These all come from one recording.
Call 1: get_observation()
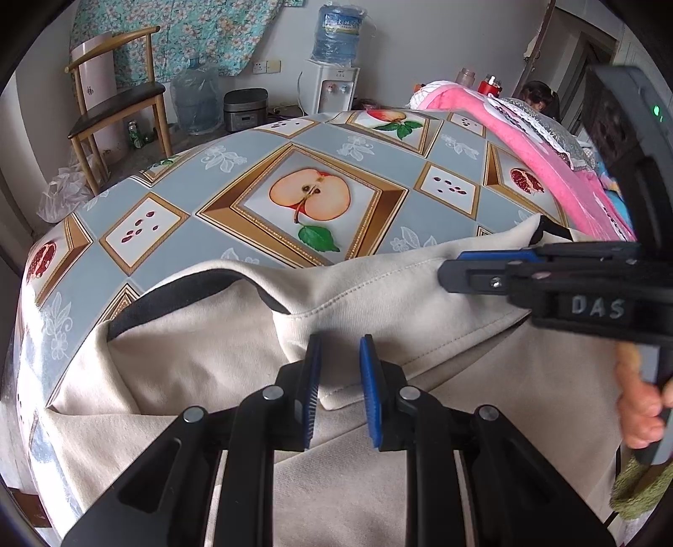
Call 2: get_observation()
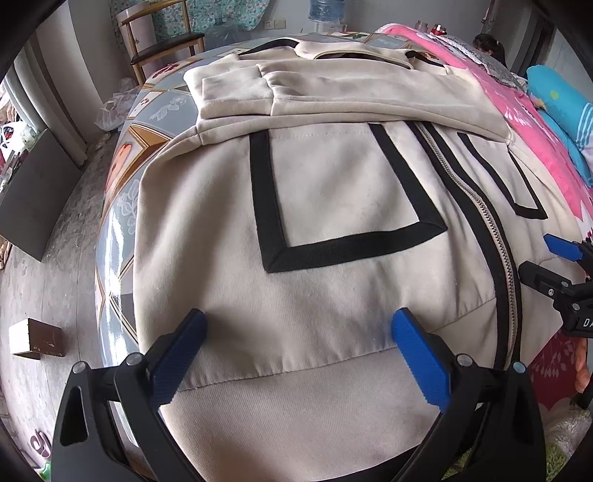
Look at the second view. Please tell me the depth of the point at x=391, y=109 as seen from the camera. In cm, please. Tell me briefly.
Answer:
The camera is 17.5 cm from the point at x=391, y=109.
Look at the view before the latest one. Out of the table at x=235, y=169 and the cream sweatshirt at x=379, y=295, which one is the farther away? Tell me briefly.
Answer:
The table sits farther back.
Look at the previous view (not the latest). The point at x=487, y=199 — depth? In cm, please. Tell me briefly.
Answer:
About 23.5 cm.
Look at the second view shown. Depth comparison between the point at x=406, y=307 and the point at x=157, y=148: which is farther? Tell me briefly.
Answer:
The point at x=157, y=148 is farther.
